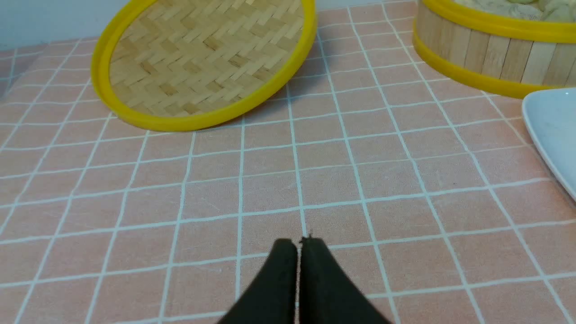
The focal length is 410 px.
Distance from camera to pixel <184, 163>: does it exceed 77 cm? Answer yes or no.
no

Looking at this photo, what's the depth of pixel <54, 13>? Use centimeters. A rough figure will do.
57 cm

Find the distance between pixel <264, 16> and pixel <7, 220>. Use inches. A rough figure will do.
12 in

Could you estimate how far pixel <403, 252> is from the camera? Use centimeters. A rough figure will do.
28 cm

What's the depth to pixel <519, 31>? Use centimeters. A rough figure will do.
35 cm

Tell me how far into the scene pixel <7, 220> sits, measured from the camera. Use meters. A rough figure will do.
0.33 m

